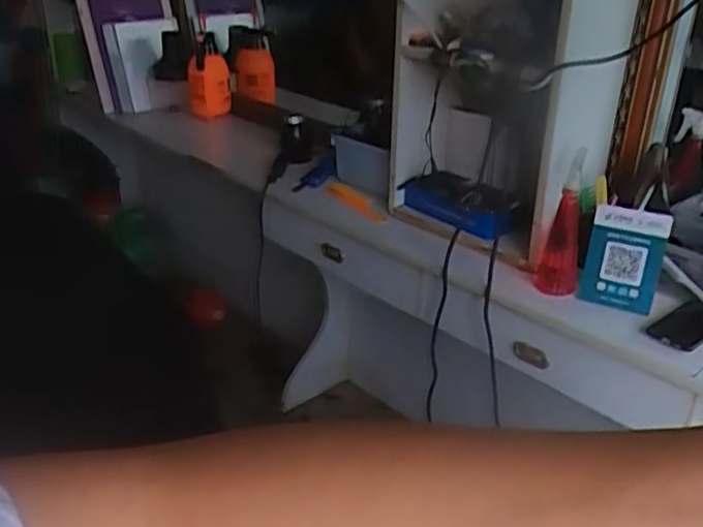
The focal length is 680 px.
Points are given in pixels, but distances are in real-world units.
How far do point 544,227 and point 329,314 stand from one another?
2.461 feet

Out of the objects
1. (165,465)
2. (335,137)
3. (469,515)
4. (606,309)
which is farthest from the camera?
(335,137)

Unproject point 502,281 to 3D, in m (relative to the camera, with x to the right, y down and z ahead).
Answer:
(0.274, 0.033, 1.239)

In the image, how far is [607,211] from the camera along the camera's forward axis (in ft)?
3.834

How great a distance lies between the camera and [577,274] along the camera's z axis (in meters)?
1.218

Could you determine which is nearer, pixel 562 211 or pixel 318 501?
pixel 318 501

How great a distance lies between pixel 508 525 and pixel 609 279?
1.039 meters

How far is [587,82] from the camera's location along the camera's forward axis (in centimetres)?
113.7

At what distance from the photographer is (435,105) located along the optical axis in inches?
52.64

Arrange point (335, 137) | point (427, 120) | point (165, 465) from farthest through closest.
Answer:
1. point (335, 137)
2. point (427, 120)
3. point (165, 465)

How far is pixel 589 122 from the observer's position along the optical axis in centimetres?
118.6

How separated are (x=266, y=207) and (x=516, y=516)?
1560mm

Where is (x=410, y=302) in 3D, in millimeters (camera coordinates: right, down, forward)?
(136, 89, 1564)

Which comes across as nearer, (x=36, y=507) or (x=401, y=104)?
(x=36, y=507)

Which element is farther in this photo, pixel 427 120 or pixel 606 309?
pixel 427 120

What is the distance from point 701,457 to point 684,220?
50.02 inches

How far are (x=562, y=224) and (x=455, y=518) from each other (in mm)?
1043

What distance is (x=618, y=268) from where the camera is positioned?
1.158 m

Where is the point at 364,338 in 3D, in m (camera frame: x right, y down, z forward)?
(0.034, 0.197, 1.797)

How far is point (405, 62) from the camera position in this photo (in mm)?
1392

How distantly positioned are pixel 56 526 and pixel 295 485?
0.075 meters

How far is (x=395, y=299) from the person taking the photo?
5.251ft

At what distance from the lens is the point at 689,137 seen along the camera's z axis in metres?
1.401
